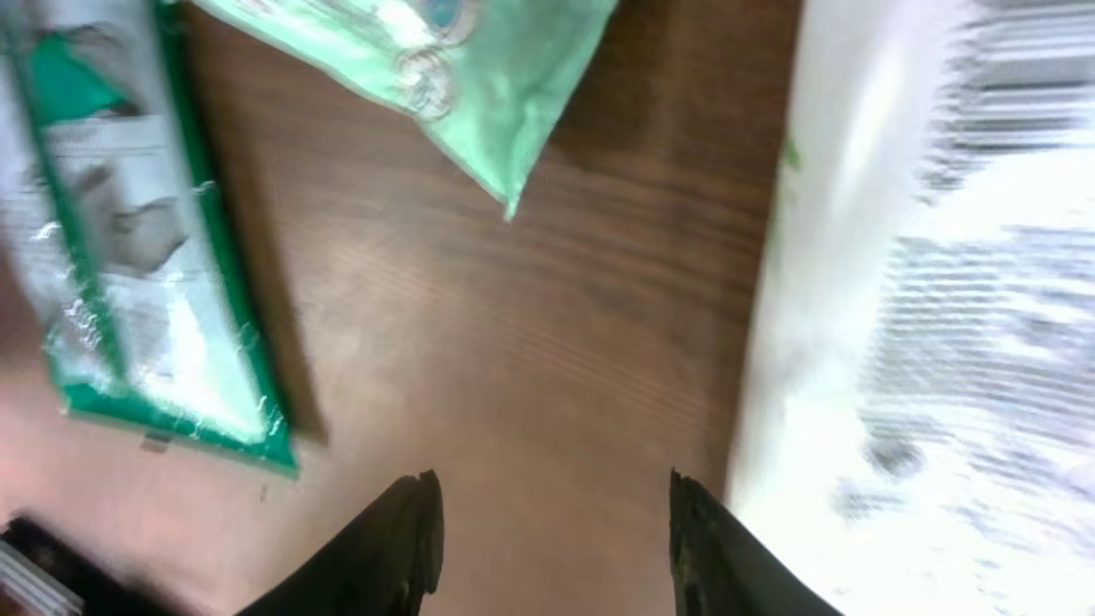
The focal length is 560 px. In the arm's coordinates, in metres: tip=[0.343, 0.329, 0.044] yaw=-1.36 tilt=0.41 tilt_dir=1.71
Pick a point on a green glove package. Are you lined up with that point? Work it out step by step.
Green glove package: at (473, 62)
Where the gripper would land: (630, 367)
Offset right in the image ≈ -0.028 m
Offset up in the image ≈ 0.070 m
Image right, in the arm's axes = (cos(yaw), sin(yaw)) = (cos(-1.36), sin(-1.36)) = (0.209, -0.978)
Image up, in the arm's axes = (-sin(yaw), cos(yaw)) = (0.978, 0.209)
Move = offset right × image right + offset up × image up = -0.028 × (0.209, -0.978) + 0.070 × (0.978, 0.209) = (0.063, 0.042) m
New position = tip + move = (0.343, 0.329) + (0.063, 0.042) = (0.406, 0.371) m
Distance to move = √(0.063² + 0.042²) = 0.076 m
Lined up (within 0.02 m)? 0.076 ≥ 0.02, so no
